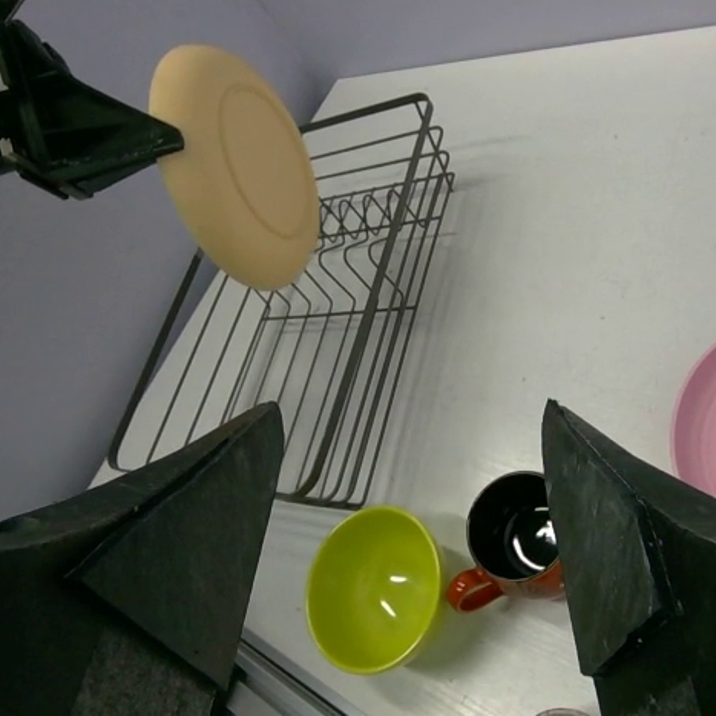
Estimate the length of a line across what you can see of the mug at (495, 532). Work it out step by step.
Real size ~ 7.0 cm
Edges: (488, 485), (506, 594)
Apparent size = sqrt((506 - 488)**2 + (594 - 485)**2) = 110 px
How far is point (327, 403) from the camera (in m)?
0.603
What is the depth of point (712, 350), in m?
0.417
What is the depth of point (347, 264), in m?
0.697
